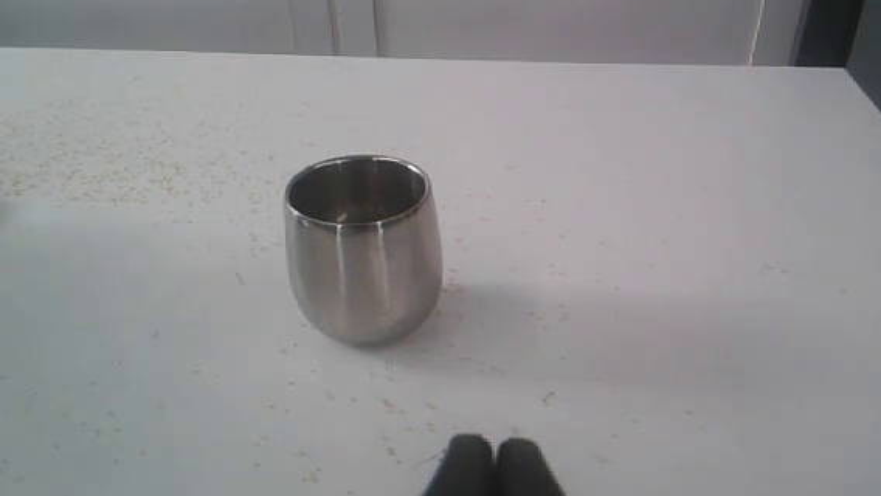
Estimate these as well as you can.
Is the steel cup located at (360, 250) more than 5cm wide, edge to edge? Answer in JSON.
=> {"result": true}
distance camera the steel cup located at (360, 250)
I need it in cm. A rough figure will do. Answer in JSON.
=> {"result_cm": 35}
